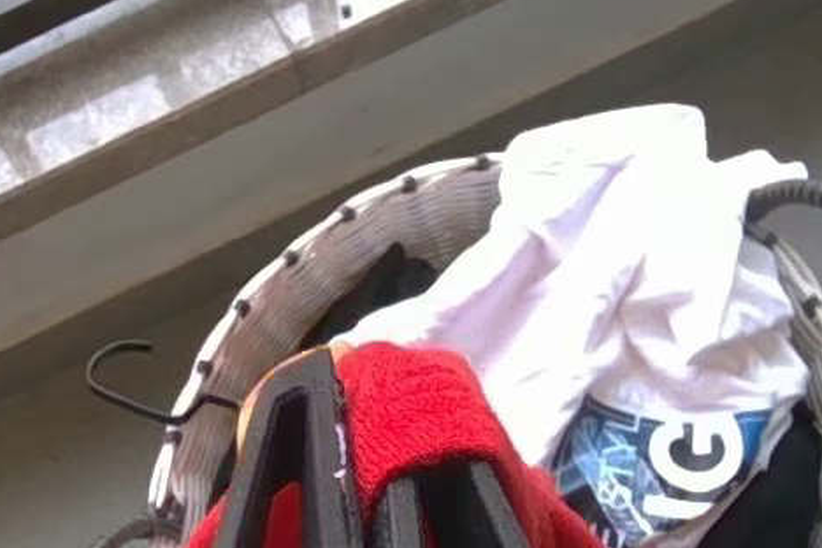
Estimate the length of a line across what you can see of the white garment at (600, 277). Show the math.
Physical size ≈ 18.6 cm
Endpoints: (500, 195), (783, 427)
Size in pixels = √((783 − 500)² + (427 − 195)²) = 366 px
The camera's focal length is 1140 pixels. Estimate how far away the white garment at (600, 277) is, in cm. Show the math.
Depth = focal length × physical size / size in pixels = 1140 × 18.6 / 366 = 57.9 cm
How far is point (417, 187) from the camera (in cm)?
63.9
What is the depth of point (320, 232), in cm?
63.8
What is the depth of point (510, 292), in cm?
60.9
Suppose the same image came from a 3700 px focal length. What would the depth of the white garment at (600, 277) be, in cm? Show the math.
Depth = focal length × physical size / size in pixels = 3700 × 18.6 / 366 = 188.0 cm
